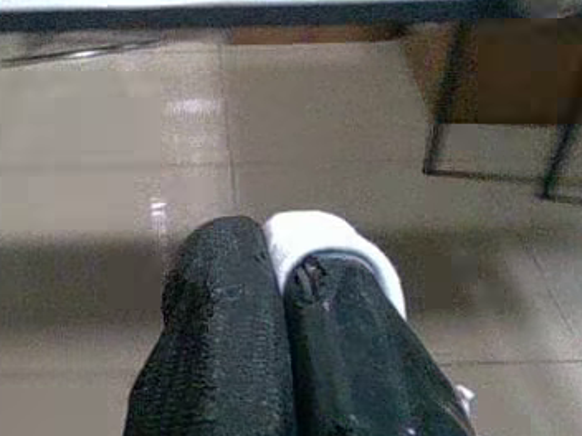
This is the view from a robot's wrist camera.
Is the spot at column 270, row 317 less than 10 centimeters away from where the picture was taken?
yep
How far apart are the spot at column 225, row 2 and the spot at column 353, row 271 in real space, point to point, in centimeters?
39.2
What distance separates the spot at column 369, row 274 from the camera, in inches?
3.2
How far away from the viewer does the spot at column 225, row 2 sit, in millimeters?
440
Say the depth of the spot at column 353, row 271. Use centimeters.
8.0
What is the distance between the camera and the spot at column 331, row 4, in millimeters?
448
